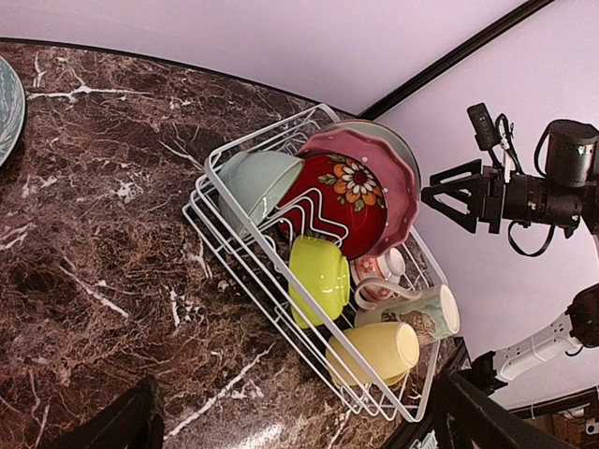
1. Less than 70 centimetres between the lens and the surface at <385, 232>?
yes
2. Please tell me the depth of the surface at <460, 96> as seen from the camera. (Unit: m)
0.762 metres
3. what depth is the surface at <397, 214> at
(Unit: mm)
420 millimetres
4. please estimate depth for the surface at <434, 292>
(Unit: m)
0.399 metres
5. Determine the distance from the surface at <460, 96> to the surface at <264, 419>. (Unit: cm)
88.7 centimetres
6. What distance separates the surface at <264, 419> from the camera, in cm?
32.7 centimetres
